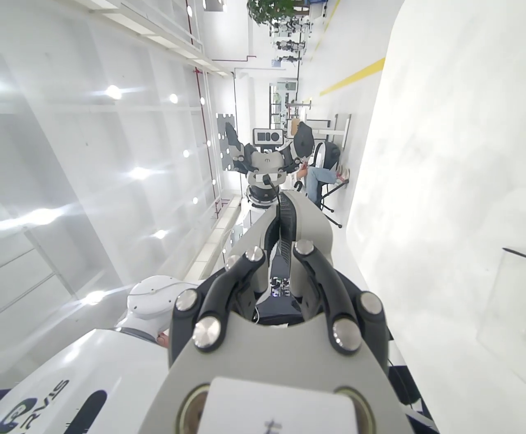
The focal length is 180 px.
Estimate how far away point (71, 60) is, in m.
2.938
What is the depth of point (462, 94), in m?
0.229
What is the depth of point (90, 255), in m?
3.340
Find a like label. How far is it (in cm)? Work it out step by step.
Position in the image: (279, 404)
Edge pixels: (205, 405), (354, 405)
Span in pixels = 354 − 205 = 149 px
Actual span ≈ 3.5 cm
Depth = focal length × actual span / span in pixels = 180 × 3.5 / 149 = 4.2 cm
